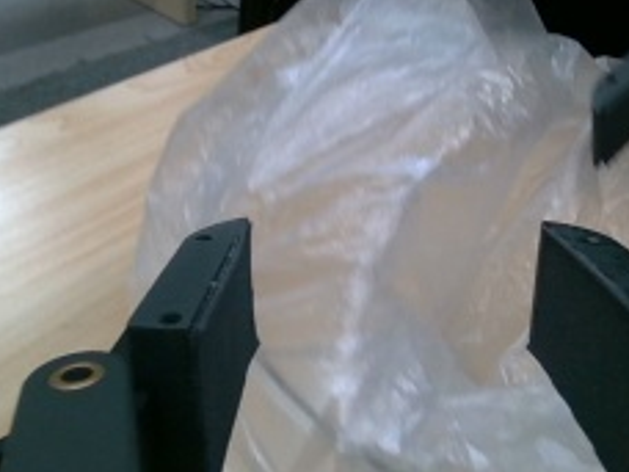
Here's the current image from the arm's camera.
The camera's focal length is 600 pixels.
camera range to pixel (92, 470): 0.05 metres
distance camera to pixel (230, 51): 0.53 metres
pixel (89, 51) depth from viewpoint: 1.75 metres
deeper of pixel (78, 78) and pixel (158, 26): Pixel (158, 26)
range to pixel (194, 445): 0.07 metres
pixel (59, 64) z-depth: 1.69 metres
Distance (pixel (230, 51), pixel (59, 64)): 1.35 metres
